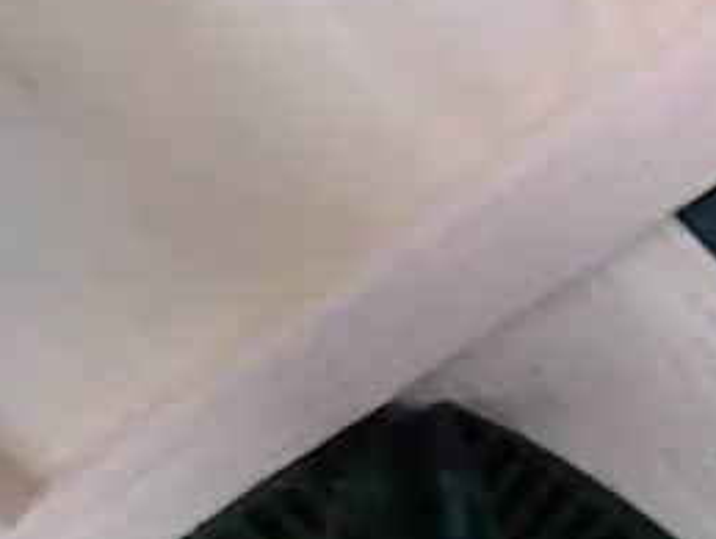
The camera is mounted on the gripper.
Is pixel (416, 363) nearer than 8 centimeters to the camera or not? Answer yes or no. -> No
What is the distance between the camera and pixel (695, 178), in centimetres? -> Approximately 10.5 centimeters
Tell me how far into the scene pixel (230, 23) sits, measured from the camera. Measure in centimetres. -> Approximately 10.4 centimeters
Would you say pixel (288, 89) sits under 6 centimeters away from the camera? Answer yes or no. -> No
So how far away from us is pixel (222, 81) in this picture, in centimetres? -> Approximately 10.6 centimeters
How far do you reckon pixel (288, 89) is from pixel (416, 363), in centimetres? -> Approximately 2.9 centimeters
